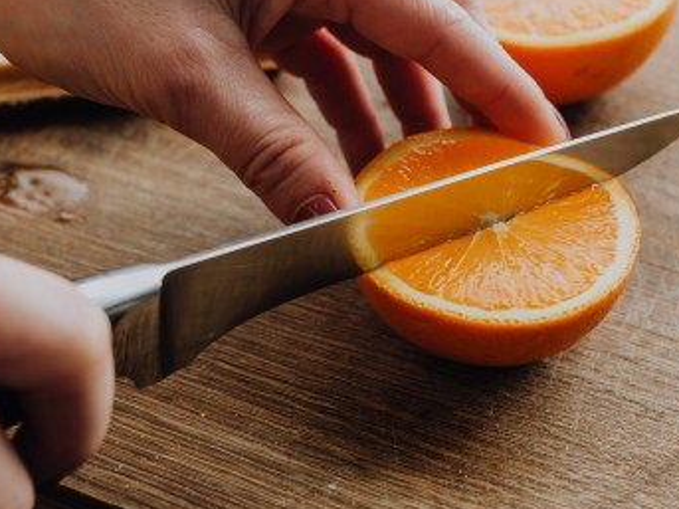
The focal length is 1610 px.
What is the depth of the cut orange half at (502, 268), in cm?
37.8
